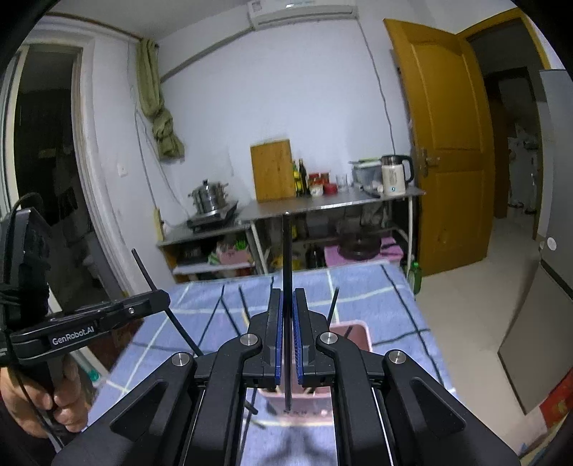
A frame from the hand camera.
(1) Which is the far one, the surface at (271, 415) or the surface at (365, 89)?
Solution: Ranking the surface at (271, 415) and the surface at (365, 89) by depth, the farther comes out as the surface at (365, 89).
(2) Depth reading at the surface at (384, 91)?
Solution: Relative to the camera, the surface at (384, 91) sits at a depth of 1.28 metres.
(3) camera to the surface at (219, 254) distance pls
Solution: From the viewpoint of this photo, the surface at (219, 254) is 1.44 metres away.
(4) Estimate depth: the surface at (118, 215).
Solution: The surface at (118, 215) has a depth from the camera of 1.08 metres.
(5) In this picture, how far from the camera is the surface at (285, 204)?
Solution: The distance between the lens and the surface at (285, 204) is 1.45 metres.
